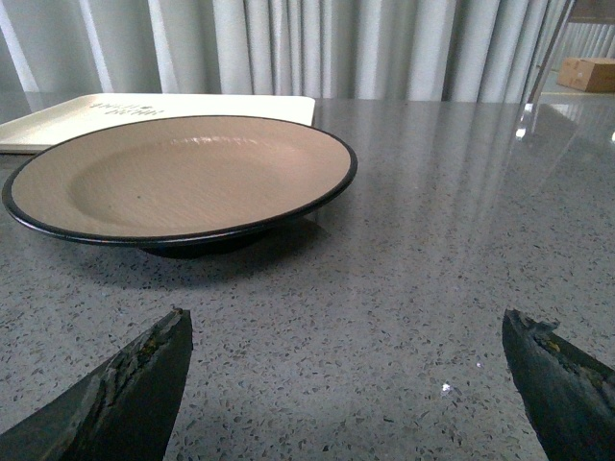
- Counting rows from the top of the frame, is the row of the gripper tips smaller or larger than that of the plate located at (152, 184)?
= Larger.
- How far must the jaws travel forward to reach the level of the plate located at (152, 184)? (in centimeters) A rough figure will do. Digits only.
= 20
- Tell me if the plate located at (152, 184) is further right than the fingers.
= No.
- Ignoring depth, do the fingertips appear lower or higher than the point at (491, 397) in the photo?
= Higher.
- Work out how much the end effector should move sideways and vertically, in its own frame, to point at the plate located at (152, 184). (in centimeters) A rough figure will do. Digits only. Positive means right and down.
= (-13, 5)
